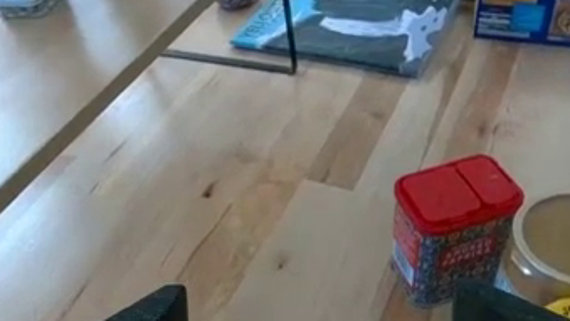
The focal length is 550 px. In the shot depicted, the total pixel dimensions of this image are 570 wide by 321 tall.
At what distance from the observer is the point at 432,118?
0.500m

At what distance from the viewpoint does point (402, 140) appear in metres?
0.484

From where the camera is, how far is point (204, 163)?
1.612 feet

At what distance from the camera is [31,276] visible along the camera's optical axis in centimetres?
41.5

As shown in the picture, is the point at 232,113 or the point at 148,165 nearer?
the point at 148,165

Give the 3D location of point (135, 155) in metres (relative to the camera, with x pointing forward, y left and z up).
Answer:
(0.512, 0.141, 0.004)

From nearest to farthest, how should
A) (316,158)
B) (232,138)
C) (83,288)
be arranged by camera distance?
(83,288), (316,158), (232,138)

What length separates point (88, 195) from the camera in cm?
47.7

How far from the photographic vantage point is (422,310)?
35.7 cm

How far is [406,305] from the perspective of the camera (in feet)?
1.186

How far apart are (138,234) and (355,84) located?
10.17 inches

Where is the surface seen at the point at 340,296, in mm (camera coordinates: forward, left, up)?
(372, -38, -94)

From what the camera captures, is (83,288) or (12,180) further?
(83,288)

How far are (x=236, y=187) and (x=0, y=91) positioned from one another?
19.7 centimetres

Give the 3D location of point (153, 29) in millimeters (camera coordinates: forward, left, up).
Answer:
(374, 89, 88)

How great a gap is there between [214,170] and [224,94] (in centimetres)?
11.4

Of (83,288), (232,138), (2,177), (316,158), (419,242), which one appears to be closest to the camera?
(2,177)

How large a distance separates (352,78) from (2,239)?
14.16 inches

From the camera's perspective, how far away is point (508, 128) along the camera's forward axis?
479mm

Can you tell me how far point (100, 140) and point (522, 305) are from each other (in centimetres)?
50.1

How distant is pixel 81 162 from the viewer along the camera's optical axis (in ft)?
1.687

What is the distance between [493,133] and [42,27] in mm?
369

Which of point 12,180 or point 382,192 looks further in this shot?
point 382,192
